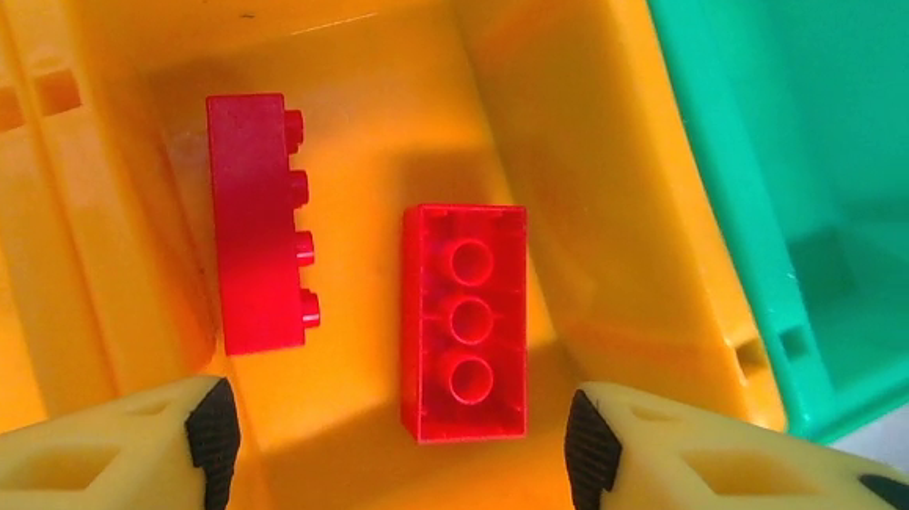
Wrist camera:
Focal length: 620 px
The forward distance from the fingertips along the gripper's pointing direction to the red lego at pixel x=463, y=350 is 6.5 cm.
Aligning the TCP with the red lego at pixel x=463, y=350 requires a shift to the right.
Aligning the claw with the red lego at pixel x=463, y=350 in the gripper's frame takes 1.8 cm right and 4.5 cm down.
